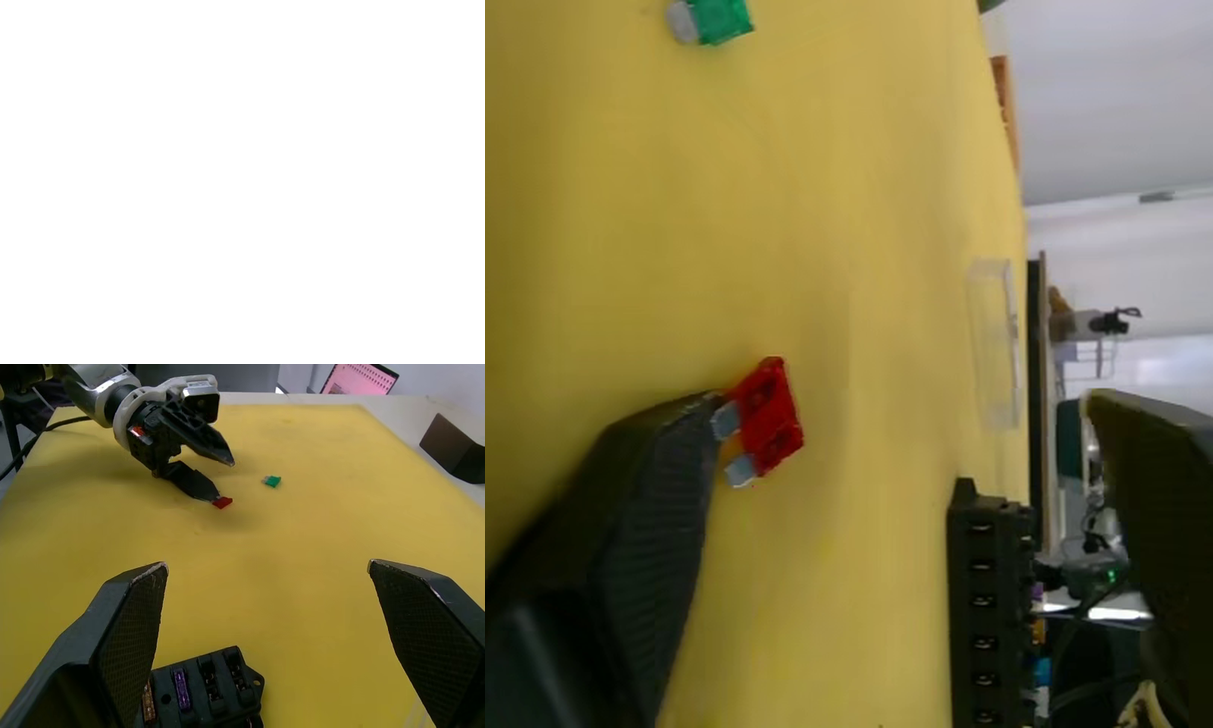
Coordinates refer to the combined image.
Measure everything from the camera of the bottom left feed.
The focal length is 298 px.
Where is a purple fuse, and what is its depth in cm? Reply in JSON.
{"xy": [180, 685], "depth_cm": 16.6}
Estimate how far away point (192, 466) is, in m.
0.37
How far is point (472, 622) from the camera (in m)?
0.06
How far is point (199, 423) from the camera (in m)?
0.28
